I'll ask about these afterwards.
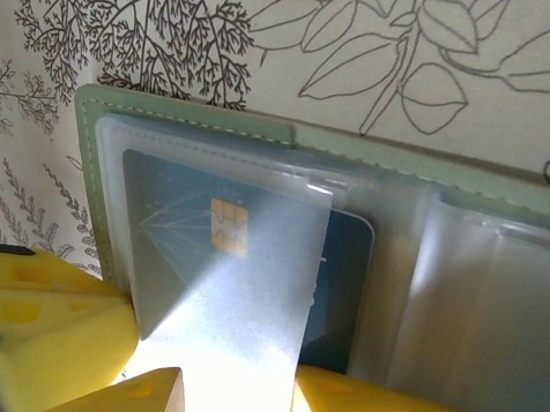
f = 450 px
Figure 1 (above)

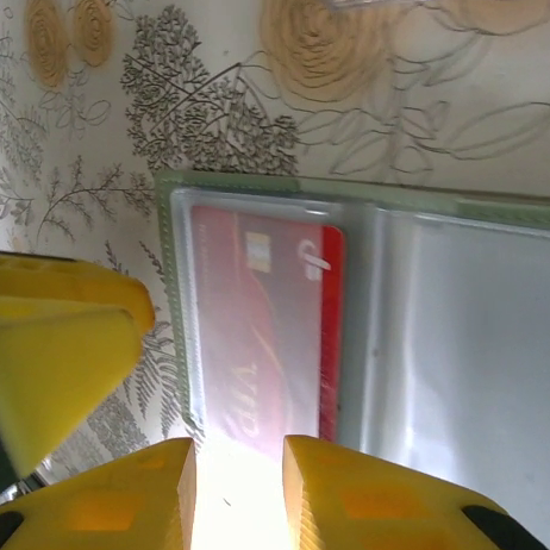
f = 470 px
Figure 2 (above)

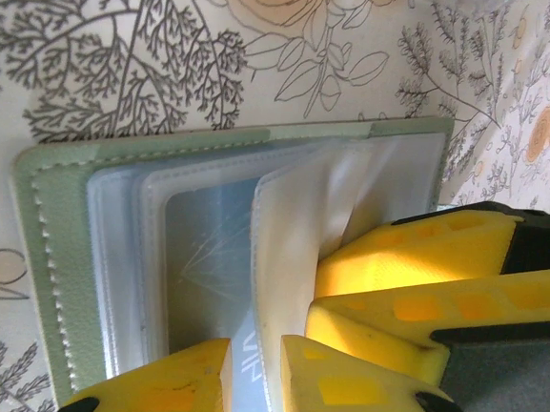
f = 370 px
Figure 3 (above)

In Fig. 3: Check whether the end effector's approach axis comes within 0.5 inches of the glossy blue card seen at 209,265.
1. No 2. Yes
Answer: 1.
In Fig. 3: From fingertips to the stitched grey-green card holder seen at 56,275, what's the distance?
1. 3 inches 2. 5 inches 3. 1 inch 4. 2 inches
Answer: 4.
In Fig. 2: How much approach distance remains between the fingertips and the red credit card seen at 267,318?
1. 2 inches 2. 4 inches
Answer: 1.
